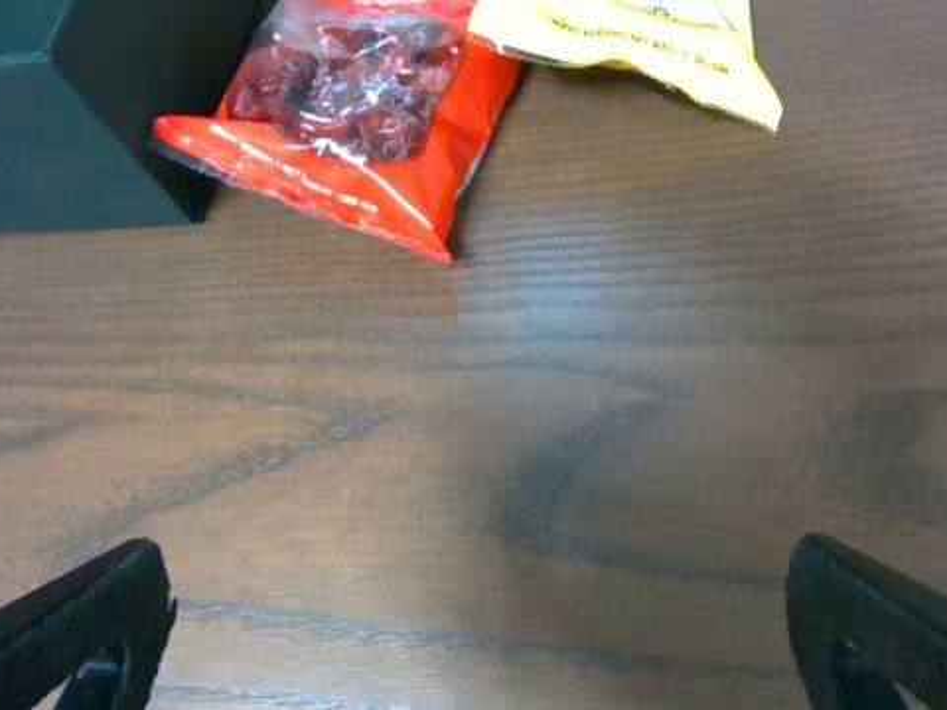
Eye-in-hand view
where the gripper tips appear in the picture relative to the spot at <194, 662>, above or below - above
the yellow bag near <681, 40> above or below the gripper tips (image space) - above
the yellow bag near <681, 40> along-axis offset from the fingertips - 0.163 meters
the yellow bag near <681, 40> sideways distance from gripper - right 0.070 meters
